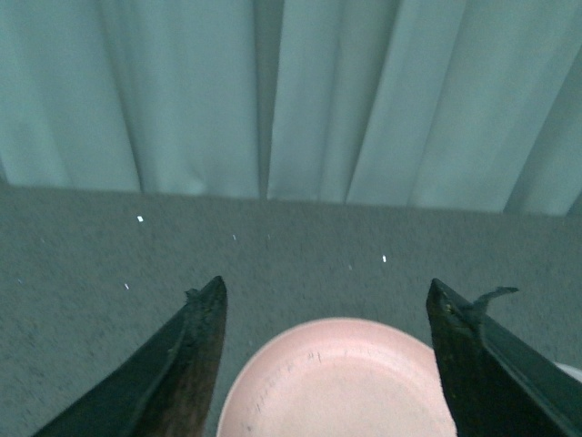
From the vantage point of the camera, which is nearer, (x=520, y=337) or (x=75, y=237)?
(x=520, y=337)

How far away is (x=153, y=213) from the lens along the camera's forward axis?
0.53 metres

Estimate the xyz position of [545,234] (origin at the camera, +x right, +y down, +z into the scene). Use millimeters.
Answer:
(397, 17, 561)

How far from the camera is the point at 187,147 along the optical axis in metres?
0.53

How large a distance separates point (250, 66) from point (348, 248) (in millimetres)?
269

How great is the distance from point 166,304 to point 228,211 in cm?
18.4

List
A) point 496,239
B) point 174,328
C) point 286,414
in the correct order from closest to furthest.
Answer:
point 174,328, point 286,414, point 496,239

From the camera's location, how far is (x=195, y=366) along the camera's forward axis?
0.247 feet

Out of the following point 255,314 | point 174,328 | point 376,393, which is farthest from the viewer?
point 255,314

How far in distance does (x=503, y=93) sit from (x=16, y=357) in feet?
2.07

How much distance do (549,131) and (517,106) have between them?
0.10 m

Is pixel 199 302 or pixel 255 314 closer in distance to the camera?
pixel 199 302

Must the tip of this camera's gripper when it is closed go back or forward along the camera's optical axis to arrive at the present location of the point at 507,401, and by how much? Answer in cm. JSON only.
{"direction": "back", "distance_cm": 3.5}

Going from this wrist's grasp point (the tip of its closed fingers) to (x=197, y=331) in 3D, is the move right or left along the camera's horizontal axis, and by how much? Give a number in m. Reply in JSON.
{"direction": "left", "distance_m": 0.030}

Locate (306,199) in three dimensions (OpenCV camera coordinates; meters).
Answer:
(0.025, -0.038, 0.580)

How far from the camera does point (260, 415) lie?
302 millimetres

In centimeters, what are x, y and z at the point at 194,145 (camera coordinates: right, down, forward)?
(-13.9, -11.3, 52.4)

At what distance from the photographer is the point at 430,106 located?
47.8cm

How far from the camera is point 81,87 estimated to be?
465 mm

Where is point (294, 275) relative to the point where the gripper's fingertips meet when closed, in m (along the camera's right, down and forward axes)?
(-0.006, 0.045, 0.348)

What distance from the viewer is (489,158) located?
0.54 metres

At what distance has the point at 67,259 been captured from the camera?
0.44m

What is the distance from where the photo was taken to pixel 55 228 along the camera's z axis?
0.49 meters

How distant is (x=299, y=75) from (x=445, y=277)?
0.32m

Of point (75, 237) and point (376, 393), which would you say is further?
point (75, 237)

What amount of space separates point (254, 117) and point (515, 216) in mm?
452

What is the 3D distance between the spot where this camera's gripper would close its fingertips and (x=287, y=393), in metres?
0.25
